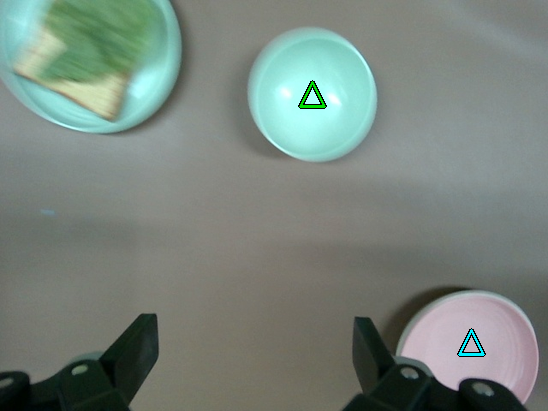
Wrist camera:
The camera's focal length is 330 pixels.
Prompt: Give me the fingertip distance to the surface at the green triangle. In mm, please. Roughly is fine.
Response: 314 mm

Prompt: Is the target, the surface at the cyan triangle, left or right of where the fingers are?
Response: Right

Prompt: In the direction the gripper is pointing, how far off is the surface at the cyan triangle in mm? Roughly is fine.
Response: 282 mm

